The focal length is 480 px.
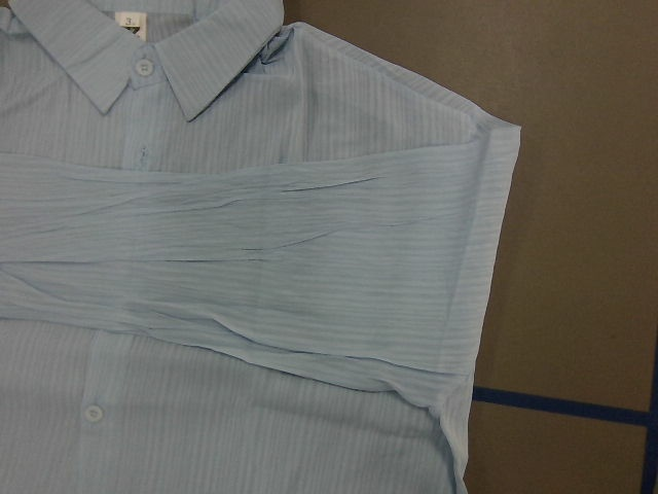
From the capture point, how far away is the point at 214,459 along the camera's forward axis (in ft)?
1.079

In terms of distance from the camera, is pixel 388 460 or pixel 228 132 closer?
pixel 388 460

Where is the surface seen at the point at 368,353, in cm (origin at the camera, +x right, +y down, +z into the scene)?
(2.6, 7.4, 32.7)

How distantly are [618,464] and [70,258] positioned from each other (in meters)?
0.409

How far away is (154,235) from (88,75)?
0.134 meters

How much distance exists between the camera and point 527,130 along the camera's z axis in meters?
0.342

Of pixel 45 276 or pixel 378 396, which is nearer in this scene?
pixel 378 396

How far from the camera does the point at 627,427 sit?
12.63 inches

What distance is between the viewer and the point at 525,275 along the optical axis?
1.093 ft

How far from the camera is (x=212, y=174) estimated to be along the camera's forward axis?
0.349 m

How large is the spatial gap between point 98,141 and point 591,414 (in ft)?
1.321

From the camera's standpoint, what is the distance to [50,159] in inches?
14.05

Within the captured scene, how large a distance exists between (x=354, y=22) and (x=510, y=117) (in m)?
0.135

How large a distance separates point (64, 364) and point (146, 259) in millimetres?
94

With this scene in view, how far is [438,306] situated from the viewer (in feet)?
1.071

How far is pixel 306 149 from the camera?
0.348 metres

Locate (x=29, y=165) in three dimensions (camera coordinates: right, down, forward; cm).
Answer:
(-22.6, -6.0, 35.6)

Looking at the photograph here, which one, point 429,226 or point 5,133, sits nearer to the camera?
point 429,226

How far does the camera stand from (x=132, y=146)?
1.158 feet

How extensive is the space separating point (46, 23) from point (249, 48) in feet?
0.522

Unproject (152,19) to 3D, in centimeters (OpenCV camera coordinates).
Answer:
(-13.5, -17.2, 36.1)
